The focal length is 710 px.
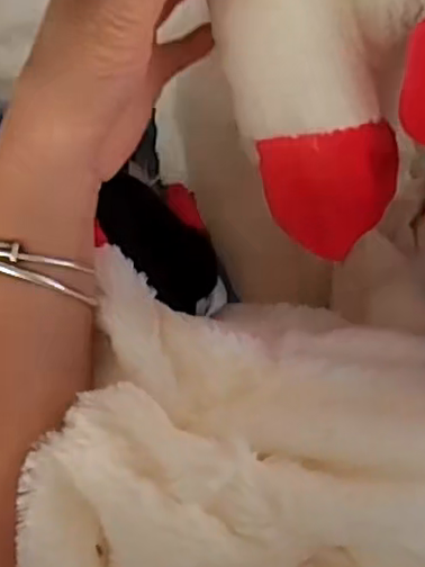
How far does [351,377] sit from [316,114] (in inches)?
4.80

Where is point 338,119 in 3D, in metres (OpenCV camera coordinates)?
(0.056, -0.071, 0.320)

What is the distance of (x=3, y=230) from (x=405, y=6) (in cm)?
19.5

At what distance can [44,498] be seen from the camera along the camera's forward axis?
30.4cm

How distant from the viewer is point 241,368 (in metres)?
0.328

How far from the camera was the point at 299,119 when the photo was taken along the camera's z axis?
1.111ft

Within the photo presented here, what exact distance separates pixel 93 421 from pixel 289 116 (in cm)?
16.7

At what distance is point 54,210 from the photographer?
0.322m

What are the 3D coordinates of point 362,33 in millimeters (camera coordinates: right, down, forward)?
(64, -105, 312)

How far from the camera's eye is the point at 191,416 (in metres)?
0.319

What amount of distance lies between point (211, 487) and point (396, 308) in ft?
0.647

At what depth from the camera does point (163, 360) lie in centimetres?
33.9

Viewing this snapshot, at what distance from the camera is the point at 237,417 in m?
0.313

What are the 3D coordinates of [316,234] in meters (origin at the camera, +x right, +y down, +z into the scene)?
(0.054, -0.024, 0.368)

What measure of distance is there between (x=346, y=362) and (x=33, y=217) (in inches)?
6.30

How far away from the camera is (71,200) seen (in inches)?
12.88

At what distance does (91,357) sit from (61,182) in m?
0.093

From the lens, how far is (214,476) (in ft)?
0.922
